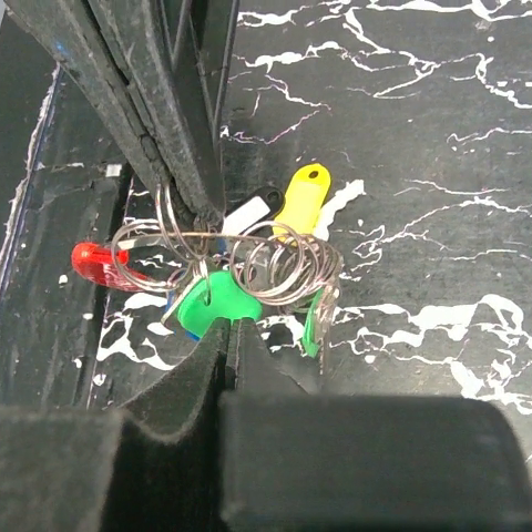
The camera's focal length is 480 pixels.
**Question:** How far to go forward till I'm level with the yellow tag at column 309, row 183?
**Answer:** About 12cm along the axis.

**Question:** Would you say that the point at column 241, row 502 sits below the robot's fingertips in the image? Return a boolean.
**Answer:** True.

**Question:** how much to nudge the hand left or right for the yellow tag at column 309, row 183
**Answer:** 4cm right, approximately.

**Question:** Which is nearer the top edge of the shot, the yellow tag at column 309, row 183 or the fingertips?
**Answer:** The yellow tag at column 309, row 183 is closer to the top edge than the fingertips.

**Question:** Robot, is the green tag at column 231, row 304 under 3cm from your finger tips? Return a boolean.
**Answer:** True

